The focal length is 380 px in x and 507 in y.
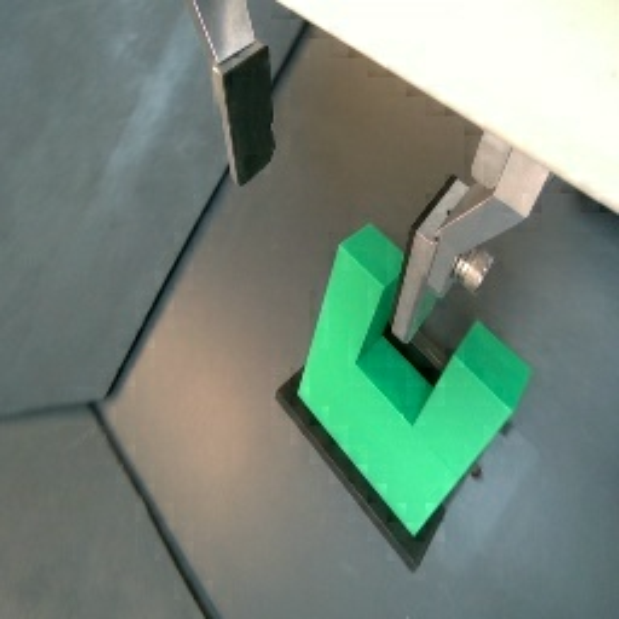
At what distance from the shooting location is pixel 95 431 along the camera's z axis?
0.36m

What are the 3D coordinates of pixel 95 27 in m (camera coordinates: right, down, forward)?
(-0.162, -0.165, 0.293)

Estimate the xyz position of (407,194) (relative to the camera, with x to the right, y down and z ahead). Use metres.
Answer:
(0.079, -0.065, 0.283)

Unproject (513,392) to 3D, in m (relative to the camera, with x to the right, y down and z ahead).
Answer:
(0.094, 0.028, 0.168)

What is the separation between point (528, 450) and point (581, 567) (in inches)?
2.12

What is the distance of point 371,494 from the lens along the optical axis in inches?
9.34

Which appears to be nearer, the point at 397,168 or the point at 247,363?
the point at 397,168

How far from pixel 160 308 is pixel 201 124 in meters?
0.13

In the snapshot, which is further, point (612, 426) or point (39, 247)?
point (39, 247)

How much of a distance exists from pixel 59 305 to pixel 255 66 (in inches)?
11.09

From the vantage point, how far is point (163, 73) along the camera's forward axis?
31.0cm

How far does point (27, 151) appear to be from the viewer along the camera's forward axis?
0.30 m

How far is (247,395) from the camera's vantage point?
0.31 metres

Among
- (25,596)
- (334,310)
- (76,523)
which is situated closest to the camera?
(334,310)

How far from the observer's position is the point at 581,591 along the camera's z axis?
219 millimetres

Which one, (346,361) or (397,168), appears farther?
(397,168)

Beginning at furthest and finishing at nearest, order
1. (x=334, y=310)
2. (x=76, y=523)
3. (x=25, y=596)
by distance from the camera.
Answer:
(x=76, y=523)
(x=25, y=596)
(x=334, y=310)

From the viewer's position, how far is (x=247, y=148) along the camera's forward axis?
159mm

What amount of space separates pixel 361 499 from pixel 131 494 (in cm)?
21.6

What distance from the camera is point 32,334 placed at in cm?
33.2

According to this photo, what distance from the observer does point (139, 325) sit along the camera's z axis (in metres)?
0.35

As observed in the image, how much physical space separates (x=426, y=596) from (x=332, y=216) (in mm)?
214
